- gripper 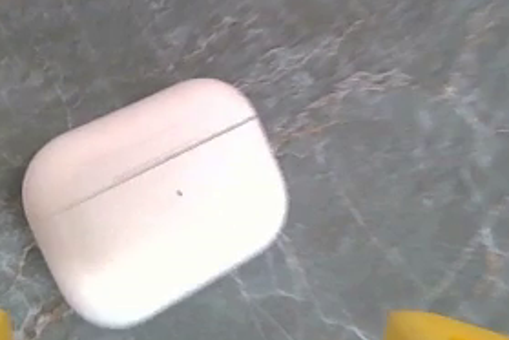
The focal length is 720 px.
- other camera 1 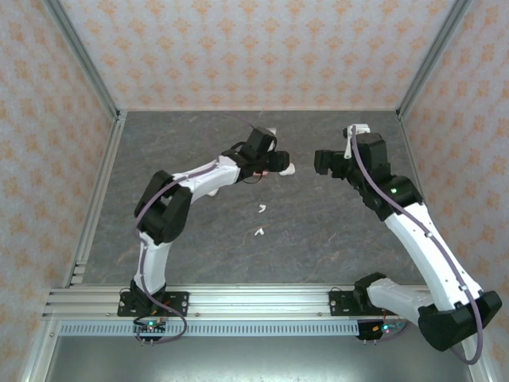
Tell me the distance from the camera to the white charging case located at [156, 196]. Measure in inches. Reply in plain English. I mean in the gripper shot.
Estimated at 6.2 in.
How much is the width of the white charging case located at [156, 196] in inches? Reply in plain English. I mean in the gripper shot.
Looks like 2.3 in.
